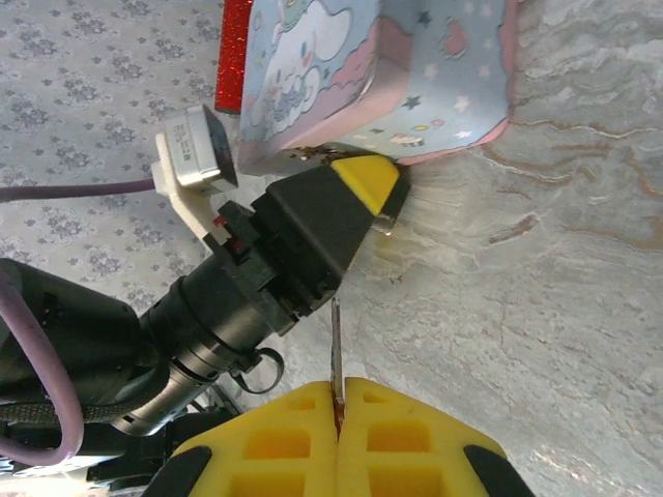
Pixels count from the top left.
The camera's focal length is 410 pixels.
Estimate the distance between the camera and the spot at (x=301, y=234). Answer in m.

0.185 m

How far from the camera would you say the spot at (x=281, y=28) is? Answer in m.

0.226 m

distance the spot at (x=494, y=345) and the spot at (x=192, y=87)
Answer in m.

0.765 m

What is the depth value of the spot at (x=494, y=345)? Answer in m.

0.172 m

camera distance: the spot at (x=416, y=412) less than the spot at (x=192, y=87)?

yes

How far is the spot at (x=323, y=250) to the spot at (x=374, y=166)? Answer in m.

0.054 m

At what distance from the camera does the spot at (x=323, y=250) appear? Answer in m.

0.190 m

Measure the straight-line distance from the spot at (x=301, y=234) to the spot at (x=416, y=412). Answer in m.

0.121 m

